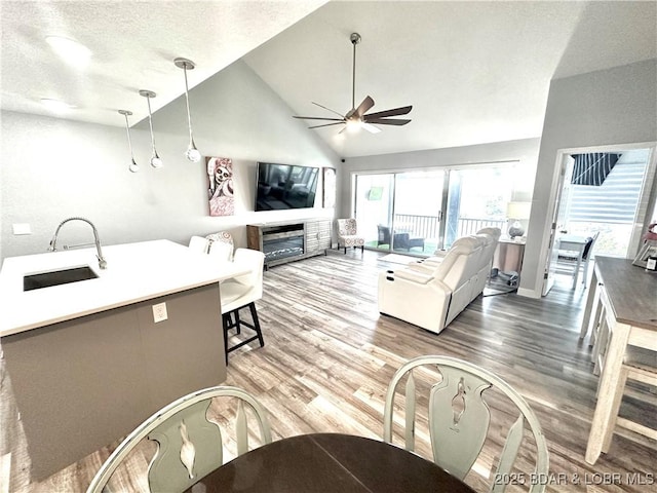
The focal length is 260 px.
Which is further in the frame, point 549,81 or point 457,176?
point 457,176

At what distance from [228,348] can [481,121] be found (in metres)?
5.16

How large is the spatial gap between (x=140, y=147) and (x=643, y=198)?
6.57m

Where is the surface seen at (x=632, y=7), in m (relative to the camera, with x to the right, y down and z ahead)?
(2.76, -2.17, 2.38)

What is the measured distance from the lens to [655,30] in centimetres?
254

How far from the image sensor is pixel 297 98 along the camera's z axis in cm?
532

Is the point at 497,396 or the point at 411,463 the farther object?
the point at 497,396

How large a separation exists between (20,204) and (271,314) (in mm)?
3127

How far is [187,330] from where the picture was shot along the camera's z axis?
6.02 feet

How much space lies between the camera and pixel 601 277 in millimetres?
2008

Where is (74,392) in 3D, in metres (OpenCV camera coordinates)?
(-1.40, 0.81, 1.45)

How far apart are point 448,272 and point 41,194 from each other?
15.6 feet

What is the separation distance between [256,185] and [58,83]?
315cm

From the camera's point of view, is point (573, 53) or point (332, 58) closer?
point (573, 53)

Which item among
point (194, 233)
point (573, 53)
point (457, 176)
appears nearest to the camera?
point (573, 53)

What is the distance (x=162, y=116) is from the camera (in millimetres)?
3928

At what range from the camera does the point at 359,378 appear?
2174mm

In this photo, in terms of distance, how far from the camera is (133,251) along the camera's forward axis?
2744mm

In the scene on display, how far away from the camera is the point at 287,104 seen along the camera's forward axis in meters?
5.62

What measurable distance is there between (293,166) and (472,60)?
3530 mm

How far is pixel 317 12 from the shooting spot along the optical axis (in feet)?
10.8

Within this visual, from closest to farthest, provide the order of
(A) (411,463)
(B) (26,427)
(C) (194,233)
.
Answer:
(A) (411,463)
(B) (26,427)
(C) (194,233)

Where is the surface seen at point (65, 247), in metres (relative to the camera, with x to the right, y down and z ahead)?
(-3.34, 0.01, 3.33)
